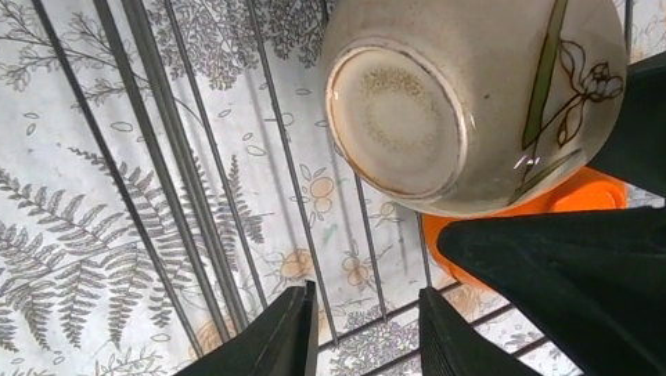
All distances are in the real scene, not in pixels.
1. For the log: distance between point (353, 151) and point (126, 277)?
13.7 cm
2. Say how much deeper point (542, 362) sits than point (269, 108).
15.0 cm
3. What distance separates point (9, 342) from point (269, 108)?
15.7 cm
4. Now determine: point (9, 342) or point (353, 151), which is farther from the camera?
point (9, 342)
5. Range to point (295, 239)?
31.2 cm
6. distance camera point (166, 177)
27.4 cm
